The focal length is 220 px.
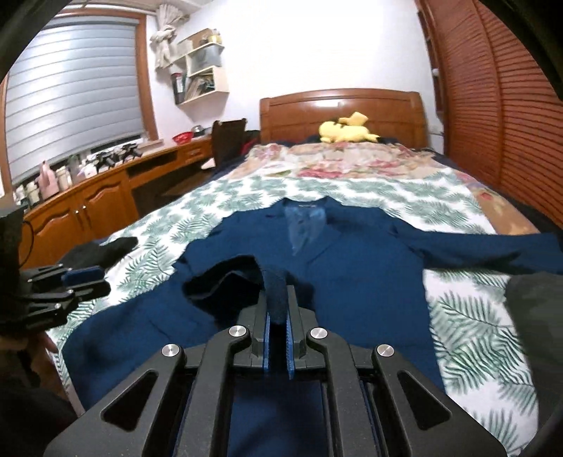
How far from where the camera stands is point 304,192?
2.436ft

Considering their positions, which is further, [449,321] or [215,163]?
[215,163]

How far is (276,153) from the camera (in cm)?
151.3

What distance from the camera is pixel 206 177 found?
4.967ft

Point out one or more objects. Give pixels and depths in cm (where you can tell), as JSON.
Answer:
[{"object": "desk", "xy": [91, 207], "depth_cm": 87.3}, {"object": "navy jacket", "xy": [351, 267], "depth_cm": 34.6}, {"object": "bed", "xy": [467, 338]}]

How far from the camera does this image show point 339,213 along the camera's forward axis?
1.623 feet

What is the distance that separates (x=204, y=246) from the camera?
43.8 centimetres

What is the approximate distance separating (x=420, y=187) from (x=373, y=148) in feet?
2.485

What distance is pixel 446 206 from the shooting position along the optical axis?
48.1cm

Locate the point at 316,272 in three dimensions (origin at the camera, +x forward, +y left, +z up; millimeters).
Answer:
(357, -69, -65)

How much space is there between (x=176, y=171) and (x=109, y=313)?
1.545 metres

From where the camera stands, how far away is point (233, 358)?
0.216ft

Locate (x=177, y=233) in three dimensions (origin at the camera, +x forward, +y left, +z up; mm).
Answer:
(561, 272, 2)

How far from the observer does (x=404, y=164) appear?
0.980 metres

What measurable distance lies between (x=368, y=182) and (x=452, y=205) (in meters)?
0.355

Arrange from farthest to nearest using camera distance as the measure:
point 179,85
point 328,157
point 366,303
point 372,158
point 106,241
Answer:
point 179,85 → point 328,157 → point 372,158 → point 106,241 → point 366,303

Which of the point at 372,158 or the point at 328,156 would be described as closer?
the point at 372,158

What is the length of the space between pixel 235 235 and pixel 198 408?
45.5 cm
